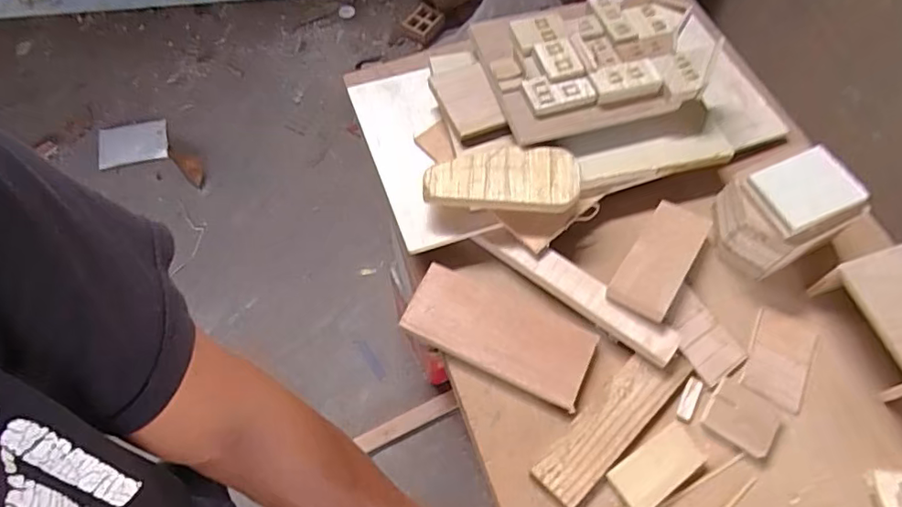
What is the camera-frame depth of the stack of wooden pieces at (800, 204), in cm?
60.3
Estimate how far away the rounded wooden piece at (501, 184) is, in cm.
61.8
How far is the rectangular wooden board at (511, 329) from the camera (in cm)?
58.2
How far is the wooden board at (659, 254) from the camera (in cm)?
60.2
